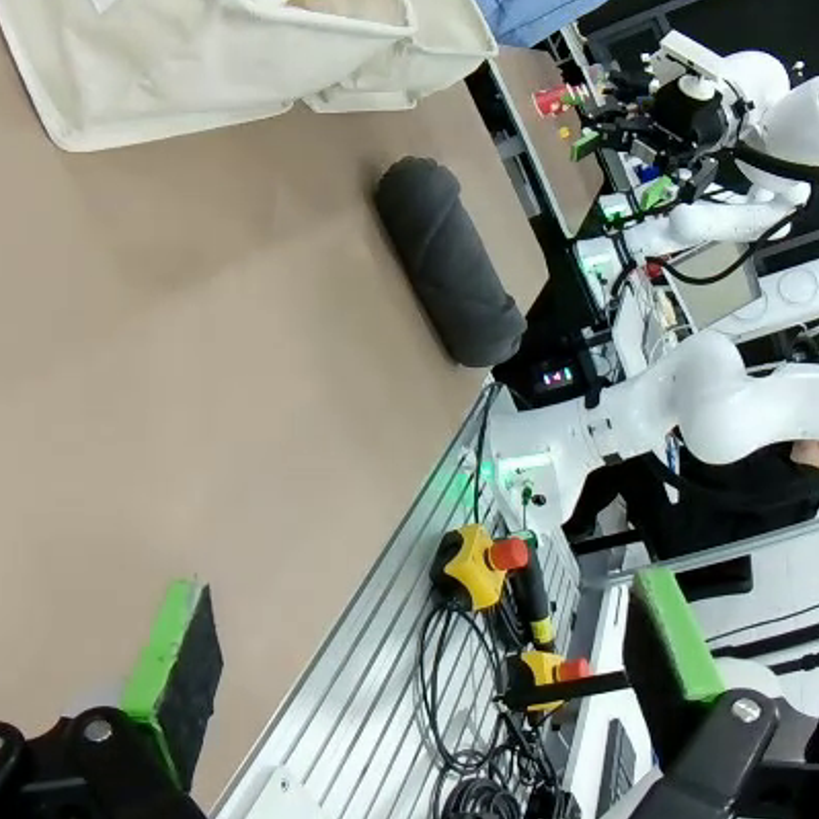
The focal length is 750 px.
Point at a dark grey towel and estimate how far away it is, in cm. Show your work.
Location: (479, 323)
Endpoints: (401, 163), (497, 362)
Size in the image = √((497 - 401)² + (362 - 163)²) = 221 px
Actual size ≈ 21.0 cm
Distance from the camera = focal length × actual size / size in the image = 750 × 21.0 / 221 = 71.3 cm
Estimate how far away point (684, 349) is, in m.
1.022
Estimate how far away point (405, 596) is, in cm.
80.7
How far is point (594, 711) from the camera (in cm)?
106.1
